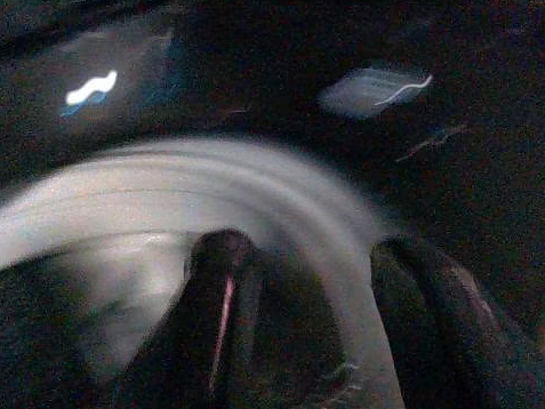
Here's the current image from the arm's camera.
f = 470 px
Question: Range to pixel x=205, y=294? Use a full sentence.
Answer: Pixel x=205, y=294 appears at a camera distance of 2.9 inches.

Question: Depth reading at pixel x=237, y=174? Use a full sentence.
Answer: The camera is separated from pixel x=237, y=174 by 15.1 inches.

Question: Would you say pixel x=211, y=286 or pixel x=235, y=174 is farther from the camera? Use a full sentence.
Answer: Between pixel x=211, y=286 and pixel x=235, y=174, the greater distance from the camera belongs to pixel x=235, y=174.

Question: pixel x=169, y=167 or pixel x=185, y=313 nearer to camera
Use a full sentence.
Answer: For pixel x=169, y=167 versus pixel x=185, y=313, closer to the camera is pixel x=185, y=313.

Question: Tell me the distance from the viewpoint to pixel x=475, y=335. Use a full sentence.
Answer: The estimated depth of pixel x=475, y=335 from the camera is 2.6 inches.

